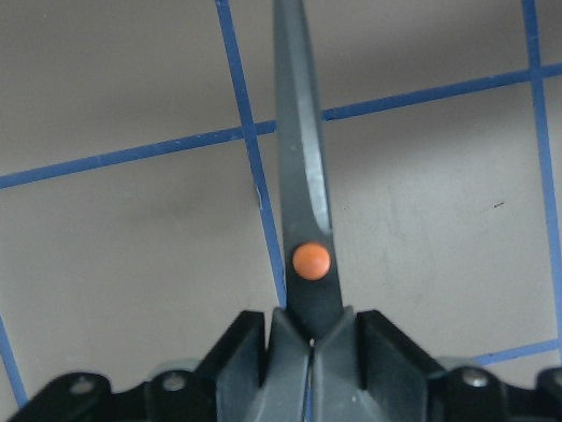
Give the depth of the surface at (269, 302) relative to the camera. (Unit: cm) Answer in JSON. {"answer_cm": 42.6}
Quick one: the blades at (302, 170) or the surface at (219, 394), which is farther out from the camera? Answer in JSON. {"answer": "blades at (302, 170)"}
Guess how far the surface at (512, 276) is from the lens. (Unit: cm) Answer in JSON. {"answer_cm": 43.9}
